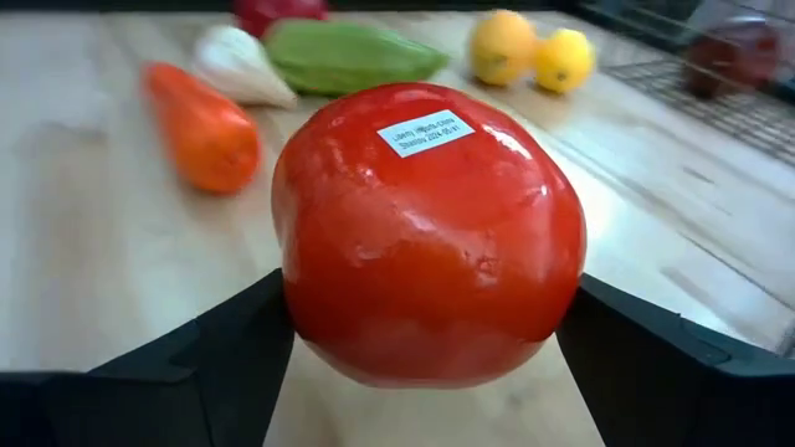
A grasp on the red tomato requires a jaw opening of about 6.7 cm.
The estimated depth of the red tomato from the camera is 7.6 cm.
